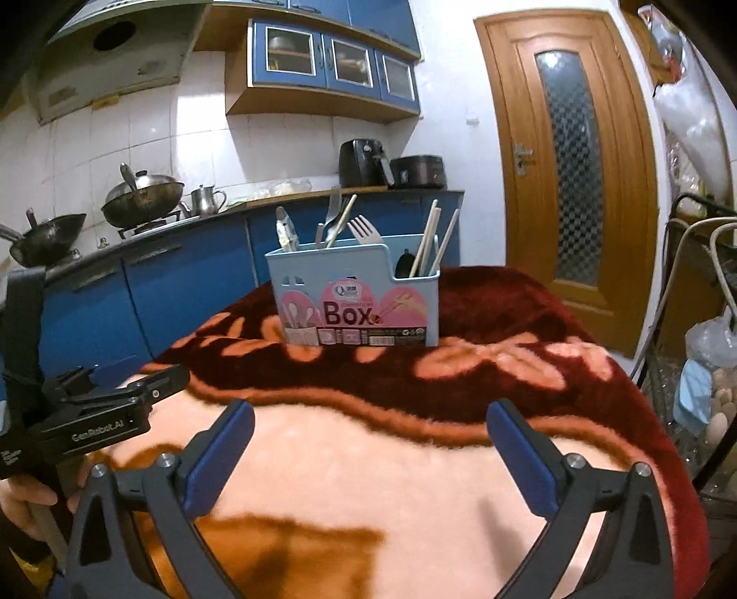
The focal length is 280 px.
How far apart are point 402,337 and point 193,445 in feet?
0.814

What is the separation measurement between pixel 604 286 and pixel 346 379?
58.50 inches

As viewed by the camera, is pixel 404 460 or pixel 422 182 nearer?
pixel 404 460

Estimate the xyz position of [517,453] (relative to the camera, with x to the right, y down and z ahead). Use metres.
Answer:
(0.051, 0.046, 0.079)

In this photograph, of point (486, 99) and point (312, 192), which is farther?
point (486, 99)

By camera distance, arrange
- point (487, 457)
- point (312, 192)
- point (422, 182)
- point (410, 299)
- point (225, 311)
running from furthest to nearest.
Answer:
point (422, 182), point (312, 192), point (225, 311), point (410, 299), point (487, 457)

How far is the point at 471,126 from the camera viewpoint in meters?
1.246

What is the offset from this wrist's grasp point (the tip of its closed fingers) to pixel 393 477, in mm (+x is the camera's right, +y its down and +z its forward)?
(14, 58, 21)

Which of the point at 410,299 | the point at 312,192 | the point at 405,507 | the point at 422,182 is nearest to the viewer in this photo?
the point at 405,507

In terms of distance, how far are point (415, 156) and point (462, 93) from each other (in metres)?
0.533

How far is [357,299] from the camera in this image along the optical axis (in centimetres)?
29.0

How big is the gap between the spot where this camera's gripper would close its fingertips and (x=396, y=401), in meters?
0.094

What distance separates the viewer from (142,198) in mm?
573

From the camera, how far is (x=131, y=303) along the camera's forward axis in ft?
1.778

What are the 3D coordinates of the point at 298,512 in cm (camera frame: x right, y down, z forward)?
(-4.0, 11.0, 13.1)

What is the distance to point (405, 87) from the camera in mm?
1251

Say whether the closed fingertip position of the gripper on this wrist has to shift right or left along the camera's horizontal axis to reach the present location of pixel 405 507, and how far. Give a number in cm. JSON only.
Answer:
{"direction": "right", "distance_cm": 1.9}

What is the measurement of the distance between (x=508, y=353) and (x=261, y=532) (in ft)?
0.840

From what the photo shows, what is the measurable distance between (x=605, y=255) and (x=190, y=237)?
67.09 inches

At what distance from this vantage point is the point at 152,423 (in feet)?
0.659

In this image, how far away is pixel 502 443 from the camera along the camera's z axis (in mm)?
93

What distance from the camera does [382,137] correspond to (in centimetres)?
160.8

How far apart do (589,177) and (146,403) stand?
5.335 feet

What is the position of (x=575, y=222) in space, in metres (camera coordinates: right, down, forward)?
(1.036, -0.490, 1.078)

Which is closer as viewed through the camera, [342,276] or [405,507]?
[405,507]

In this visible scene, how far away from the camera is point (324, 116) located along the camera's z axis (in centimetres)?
129.3

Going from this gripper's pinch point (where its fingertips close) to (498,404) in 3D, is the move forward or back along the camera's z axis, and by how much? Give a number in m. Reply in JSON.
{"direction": "back", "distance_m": 0.027}
